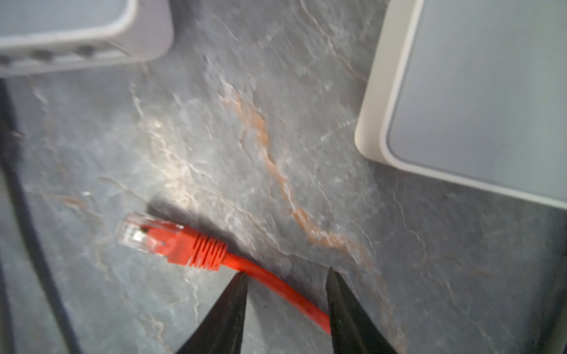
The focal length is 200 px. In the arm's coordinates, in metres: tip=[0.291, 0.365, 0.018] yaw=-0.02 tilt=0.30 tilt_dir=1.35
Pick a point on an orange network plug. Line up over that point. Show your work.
Orange network plug: at (148, 234)
Where the gripper would land: (283, 274)
Gap right in the image ≈ -0.056 m
Gap up in the image ≈ 0.028 m
Image right, in the arm's axes = (cos(yaw), sin(yaw)) = (cos(-0.02), sin(-0.02)) = (1.000, -0.020)
Image up, in the arm's axes = (-sin(yaw), cos(yaw)) = (0.020, 1.000)
Move = gap right · image right + gap up · image up = -0.056 · (1.000, -0.020) + 0.028 · (0.020, 1.000) = (-0.055, 0.029) m
Target = tip + move = (0.291, 0.365) + (-0.055, 0.029) = (0.236, 0.394) m
Length of the move = √((-0.055)² + 0.029²) = 0.062 m
Lined up before the move (within 0.02 m)? 0.062 ≥ 0.02, so no
